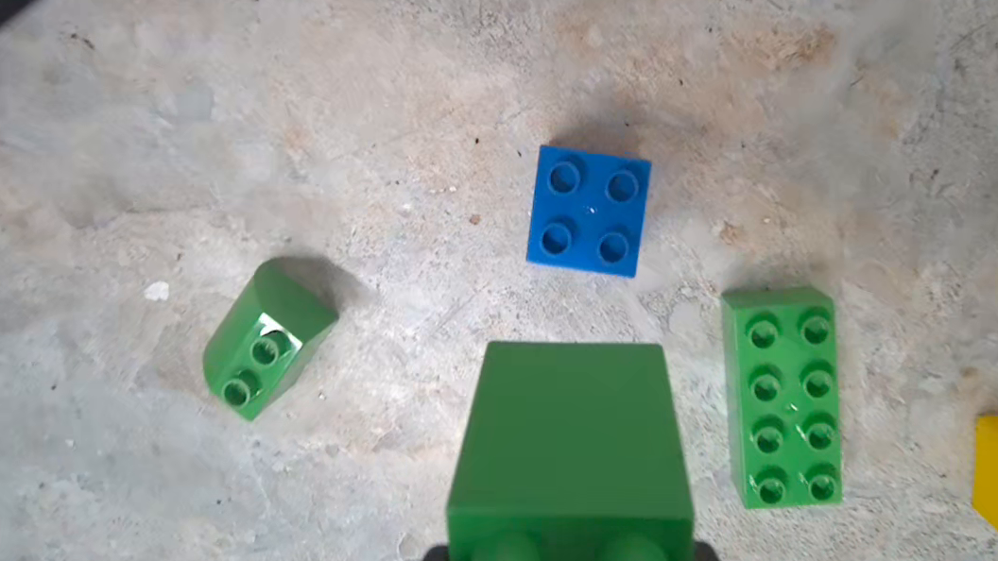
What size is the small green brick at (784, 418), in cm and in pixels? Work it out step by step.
True span ≈ 6.7 cm
Opposite edges: (777, 290), (790, 505)
Span in the image = √((790 − 777)² + (505 − 290)²) = 215 px
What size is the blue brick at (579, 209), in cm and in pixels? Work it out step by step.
True span ≈ 3.2 cm
Opposite edges: (533, 203), (644, 219)
Span in the image = √((644 − 533)² + (219 − 203)²) = 112 px
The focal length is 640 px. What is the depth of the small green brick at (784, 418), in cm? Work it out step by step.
Depth = focal length × true span ÷ span in the image = 640 × 6.7 ÷ 215 = 19.9 cm
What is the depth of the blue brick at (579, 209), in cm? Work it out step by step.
Depth = focal length × true span ÷ span in the image = 640 × 3.2 ÷ 112 = 18.3 cm
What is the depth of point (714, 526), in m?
0.231
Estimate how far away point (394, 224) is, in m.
0.223
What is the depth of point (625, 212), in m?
0.182
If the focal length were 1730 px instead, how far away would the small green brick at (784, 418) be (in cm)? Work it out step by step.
Depth = focal length × true span ÷ span in the image = 1730 × 6.7 ÷ 215 = 53.9 cm
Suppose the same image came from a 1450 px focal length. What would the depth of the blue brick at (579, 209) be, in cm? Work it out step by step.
Depth = focal length × true span ÷ span in the image = 1450 × 3.2 ÷ 112 = 41.4 cm
